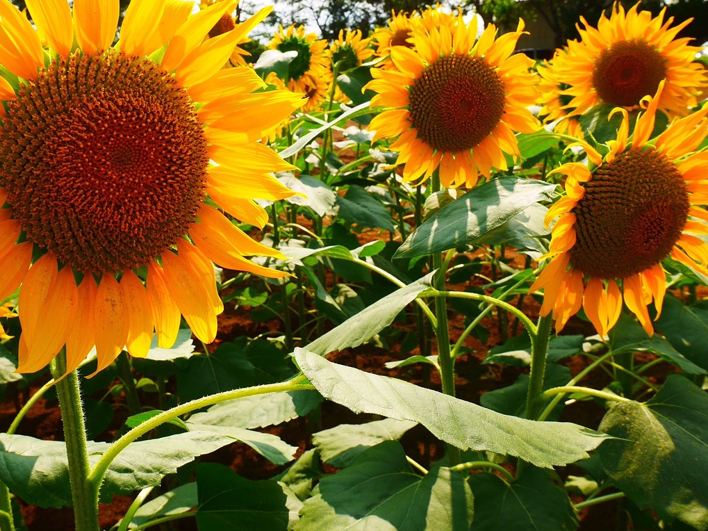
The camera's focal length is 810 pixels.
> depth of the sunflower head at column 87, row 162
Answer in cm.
About 47.1 centimeters
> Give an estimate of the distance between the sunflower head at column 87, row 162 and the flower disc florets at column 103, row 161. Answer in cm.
About 0.9 centimeters
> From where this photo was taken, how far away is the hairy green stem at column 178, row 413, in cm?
About 49.0 centimeters
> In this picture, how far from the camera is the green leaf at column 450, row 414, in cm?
About 44.4 centimeters
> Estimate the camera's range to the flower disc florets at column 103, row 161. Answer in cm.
About 47.5 centimeters
